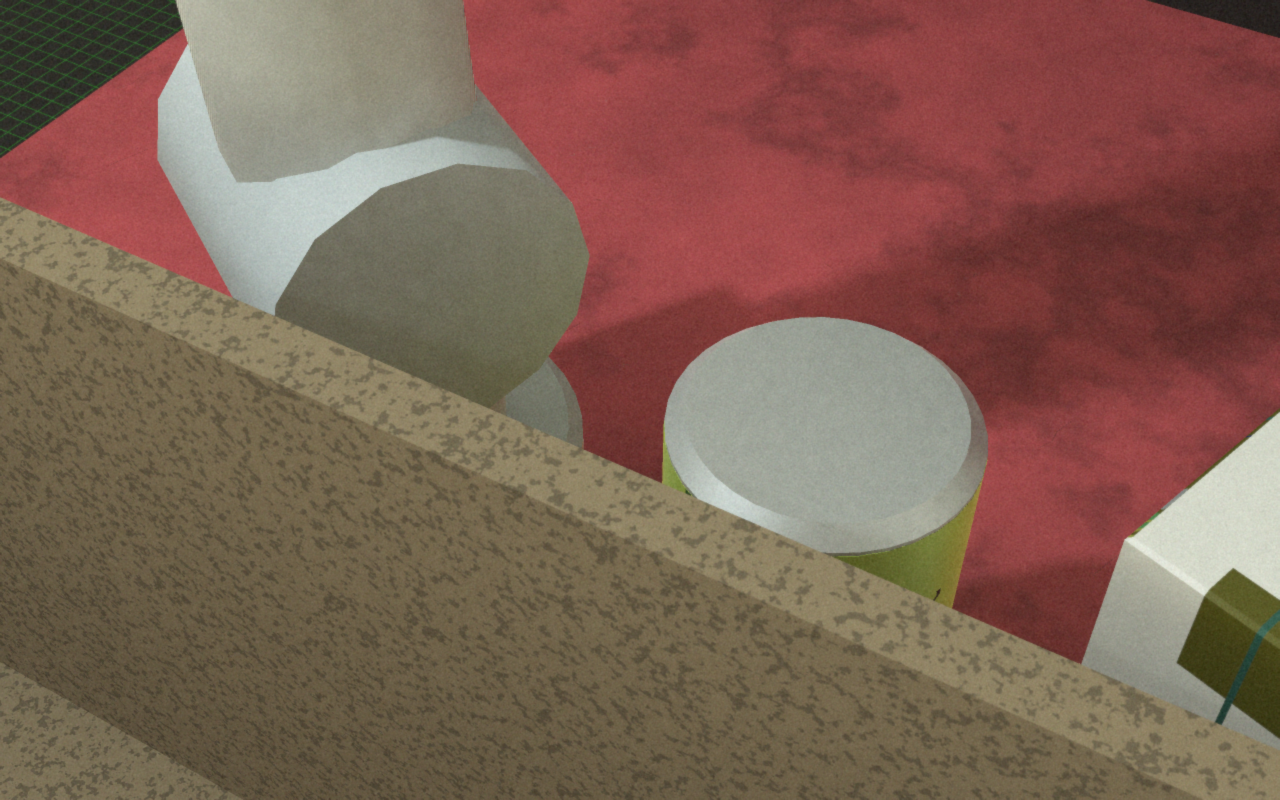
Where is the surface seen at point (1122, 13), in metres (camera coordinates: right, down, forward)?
(0.196, -0.157, 0.657)

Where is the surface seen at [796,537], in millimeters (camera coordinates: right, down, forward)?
(30, 26, 308)

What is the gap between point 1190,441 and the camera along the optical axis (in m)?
0.49

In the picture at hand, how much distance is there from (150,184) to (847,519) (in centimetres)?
35.5

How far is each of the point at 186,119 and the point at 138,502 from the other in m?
0.10

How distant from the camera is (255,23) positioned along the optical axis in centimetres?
31.9

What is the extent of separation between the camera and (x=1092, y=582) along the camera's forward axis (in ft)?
1.48

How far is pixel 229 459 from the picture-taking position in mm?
290

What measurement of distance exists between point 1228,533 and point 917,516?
76 mm

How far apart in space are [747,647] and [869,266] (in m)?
0.32

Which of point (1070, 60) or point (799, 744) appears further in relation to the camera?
point (1070, 60)

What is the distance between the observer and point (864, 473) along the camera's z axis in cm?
31.6

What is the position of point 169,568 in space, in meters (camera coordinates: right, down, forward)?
(-0.097, 0.035, 0.334)

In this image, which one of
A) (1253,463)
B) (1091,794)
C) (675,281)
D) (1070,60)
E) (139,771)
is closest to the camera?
(1091,794)

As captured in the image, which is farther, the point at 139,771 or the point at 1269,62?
the point at 1269,62

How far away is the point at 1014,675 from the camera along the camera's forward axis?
0.741 ft

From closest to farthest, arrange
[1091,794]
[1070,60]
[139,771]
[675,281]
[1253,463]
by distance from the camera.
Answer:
[1091,794], [1253,463], [139,771], [675,281], [1070,60]

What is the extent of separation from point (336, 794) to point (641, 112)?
319mm

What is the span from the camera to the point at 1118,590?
25.0 cm

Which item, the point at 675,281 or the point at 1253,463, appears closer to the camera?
the point at 1253,463

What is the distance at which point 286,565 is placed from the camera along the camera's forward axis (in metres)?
0.31

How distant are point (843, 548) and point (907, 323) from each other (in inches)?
9.07

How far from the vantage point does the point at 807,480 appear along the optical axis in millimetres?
315
